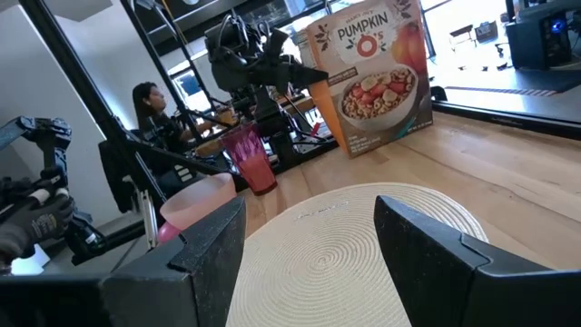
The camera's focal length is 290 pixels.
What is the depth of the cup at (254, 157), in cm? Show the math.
Real size ≈ 7.4 cm
Opposite edges: (237, 167), (265, 152)
Size in the image = √((265 - 237)² + (167 - 152)²) = 32 px
Depth = focal length · real size / size in the image = 290 · 7.4 / 32 = 67.1 cm
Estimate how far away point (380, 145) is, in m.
0.63
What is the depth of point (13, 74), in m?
3.24
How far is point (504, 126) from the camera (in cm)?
48.6
